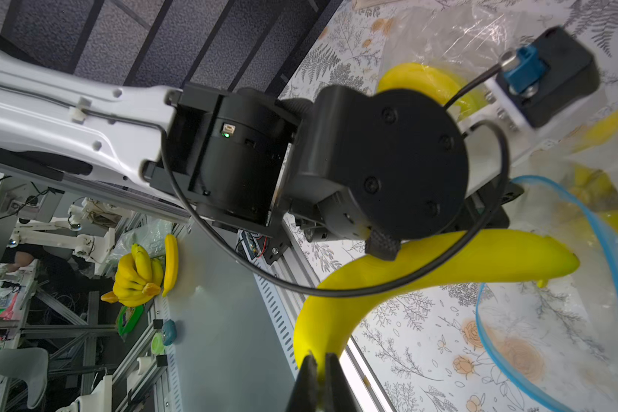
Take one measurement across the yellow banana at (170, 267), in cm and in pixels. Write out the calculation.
True size ≈ 15.7 cm
Edge pixels: (169, 290), (172, 235)
Size in pixels = √((172 − 169)² + (290 − 235)²) = 55 px
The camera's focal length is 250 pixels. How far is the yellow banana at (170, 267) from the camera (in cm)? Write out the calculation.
Depth = focal length × true size / size in pixels = 250 × 15.7 / 55 = 71.4 cm
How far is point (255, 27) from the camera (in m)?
0.609
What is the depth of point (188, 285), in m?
0.706
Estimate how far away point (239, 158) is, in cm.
15.2
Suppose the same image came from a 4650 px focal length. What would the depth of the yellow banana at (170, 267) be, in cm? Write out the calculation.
Depth = focal length × true size / size in pixels = 4650 × 15.7 / 55 = 1327.4 cm
